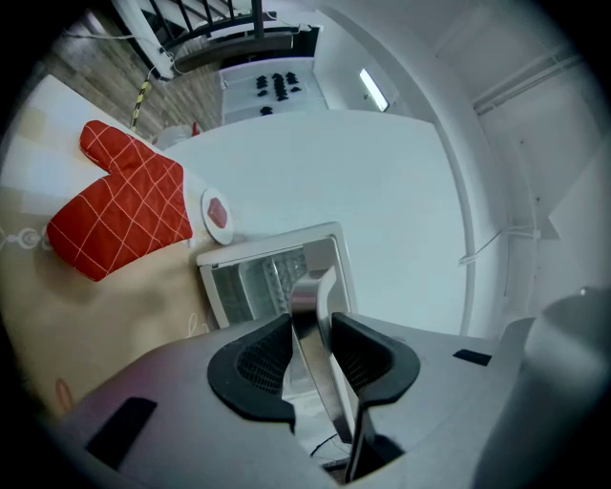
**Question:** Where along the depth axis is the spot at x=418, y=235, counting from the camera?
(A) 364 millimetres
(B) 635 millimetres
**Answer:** (B) 635 millimetres

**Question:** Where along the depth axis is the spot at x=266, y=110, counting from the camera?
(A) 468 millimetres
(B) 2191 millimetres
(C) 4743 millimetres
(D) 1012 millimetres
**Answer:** (B) 2191 millimetres

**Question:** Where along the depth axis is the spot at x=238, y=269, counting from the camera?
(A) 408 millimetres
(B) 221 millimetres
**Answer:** (B) 221 millimetres

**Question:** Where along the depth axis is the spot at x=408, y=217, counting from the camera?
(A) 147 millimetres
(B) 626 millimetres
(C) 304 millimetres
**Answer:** (B) 626 millimetres

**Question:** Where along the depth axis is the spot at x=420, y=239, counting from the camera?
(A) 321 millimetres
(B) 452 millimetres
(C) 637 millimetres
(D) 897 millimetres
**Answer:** (C) 637 millimetres

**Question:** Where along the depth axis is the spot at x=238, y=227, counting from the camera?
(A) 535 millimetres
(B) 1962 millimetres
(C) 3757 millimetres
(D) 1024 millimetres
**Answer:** (A) 535 millimetres

